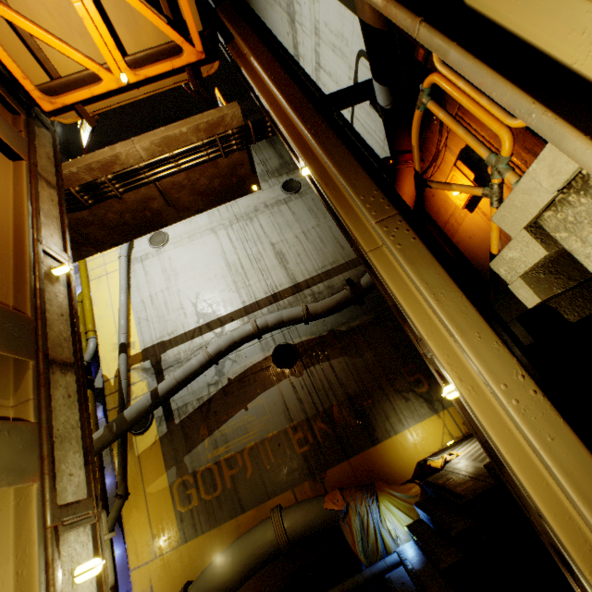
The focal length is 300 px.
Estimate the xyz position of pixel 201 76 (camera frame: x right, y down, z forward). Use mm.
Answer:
(-1598, -3702, 4988)

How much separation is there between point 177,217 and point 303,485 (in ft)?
24.3

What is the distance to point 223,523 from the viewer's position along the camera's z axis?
7.53 m

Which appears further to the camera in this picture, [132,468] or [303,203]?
[303,203]

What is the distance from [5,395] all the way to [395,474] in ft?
26.7

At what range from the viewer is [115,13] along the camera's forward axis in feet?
13.1

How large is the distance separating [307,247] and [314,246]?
9.4 inches

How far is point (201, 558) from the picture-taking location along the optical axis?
7.26 metres

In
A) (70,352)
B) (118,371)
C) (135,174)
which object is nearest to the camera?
(70,352)

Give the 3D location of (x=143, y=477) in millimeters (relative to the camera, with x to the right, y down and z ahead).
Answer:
(-4173, 4984, 8117)

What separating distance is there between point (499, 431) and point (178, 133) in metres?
6.17

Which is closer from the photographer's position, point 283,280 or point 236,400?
point 236,400

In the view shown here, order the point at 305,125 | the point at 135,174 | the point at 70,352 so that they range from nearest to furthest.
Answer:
1. the point at 305,125
2. the point at 70,352
3. the point at 135,174

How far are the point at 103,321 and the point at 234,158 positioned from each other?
7782mm

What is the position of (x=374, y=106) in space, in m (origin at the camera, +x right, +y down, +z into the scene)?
(1.64, -3.96, 6.20)

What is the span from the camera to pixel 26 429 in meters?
2.36

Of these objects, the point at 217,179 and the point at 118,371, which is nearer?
the point at 217,179

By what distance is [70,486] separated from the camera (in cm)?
264

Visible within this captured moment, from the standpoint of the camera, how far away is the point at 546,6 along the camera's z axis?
100 cm

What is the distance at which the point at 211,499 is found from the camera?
7773 mm

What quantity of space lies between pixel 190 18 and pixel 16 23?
2022mm

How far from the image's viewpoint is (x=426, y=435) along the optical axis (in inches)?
314

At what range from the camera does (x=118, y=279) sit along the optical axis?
433 inches
